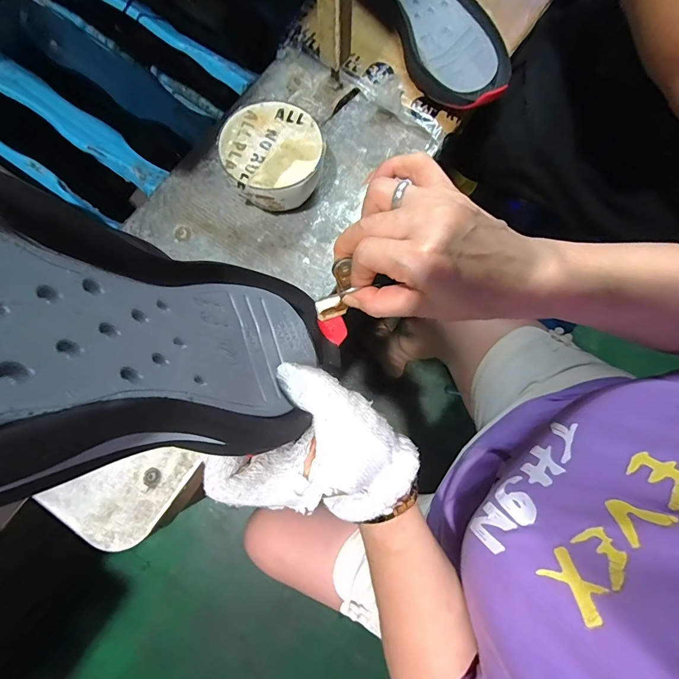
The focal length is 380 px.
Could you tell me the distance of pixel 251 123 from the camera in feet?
1.289

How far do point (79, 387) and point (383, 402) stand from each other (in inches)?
38.15

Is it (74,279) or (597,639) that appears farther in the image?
(597,639)

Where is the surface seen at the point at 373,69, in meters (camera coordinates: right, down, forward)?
(0.041, -0.333, 0.471)

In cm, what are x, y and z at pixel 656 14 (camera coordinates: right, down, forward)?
(24.1, -24.7, 29.0)

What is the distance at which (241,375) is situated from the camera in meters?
0.200

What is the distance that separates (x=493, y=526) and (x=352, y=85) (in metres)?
0.484

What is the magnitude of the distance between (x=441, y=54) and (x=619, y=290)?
0.381 m

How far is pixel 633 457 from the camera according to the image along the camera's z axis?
9.10 inches

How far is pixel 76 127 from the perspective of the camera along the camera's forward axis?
527mm

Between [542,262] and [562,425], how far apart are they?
0.132 meters

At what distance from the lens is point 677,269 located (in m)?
0.253

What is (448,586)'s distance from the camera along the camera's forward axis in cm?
26.9

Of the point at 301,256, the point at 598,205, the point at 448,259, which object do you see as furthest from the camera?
the point at 598,205

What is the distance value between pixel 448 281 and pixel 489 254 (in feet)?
0.096

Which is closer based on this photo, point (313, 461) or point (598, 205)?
point (313, 461)

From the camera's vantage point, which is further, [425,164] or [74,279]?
[425,164]

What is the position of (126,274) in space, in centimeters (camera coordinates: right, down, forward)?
(-9.1, -2.8, 16.3)

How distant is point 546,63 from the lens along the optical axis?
0.484 metres

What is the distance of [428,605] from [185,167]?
1.599 ft

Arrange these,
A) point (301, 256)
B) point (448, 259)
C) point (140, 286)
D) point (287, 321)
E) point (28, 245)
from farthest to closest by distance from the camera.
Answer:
1. point (301, 256)
2. point (287, 321)
3. point (448, 259)
4. point (140, 286)
5. point (28, 245)

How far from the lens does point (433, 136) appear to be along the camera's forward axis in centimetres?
45.6

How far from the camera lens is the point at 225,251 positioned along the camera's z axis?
0.420 meters
